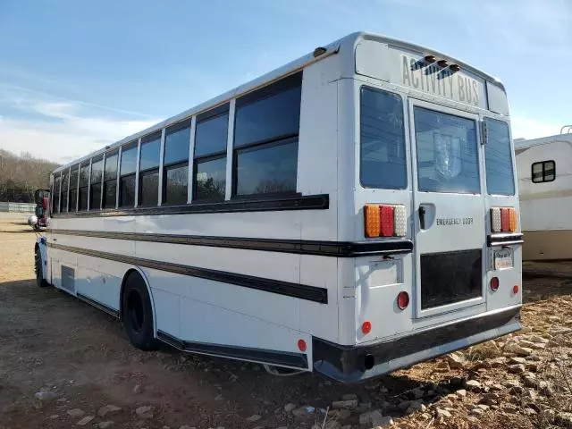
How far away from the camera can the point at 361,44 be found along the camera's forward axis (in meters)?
3.07

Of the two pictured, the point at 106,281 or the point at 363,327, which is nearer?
the point at 363,327

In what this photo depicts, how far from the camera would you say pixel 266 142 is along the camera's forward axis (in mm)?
3539

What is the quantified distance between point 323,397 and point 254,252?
1374 millimetres

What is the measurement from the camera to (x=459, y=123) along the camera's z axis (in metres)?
3.81

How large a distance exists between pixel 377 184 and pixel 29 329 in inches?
223

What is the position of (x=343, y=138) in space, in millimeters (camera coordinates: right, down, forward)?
(375, -497, 2979)

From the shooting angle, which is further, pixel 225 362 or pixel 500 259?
pixel 225 362

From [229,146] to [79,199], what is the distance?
15.7ft

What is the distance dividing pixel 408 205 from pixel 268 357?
1.54 meters

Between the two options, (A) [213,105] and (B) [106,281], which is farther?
(B) [106,281]

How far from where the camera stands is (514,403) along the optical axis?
345 centimetres

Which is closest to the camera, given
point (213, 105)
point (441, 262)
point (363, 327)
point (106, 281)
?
point (363, 327)

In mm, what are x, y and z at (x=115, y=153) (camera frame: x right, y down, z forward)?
(-2313, -832, 6215)

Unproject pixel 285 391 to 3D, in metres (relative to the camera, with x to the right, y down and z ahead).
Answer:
(0.00, 1.54, 3.97)

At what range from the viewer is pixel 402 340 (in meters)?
3.19

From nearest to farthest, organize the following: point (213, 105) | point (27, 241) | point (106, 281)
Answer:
point (213, 105) < point (106, 281) < point (27, 241)

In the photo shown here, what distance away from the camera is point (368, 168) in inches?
120

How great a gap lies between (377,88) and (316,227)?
105 cm

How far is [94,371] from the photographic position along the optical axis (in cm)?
468

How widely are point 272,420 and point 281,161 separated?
6.46 ft

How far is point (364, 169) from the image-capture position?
3.03 meters

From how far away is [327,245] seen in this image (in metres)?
2.98
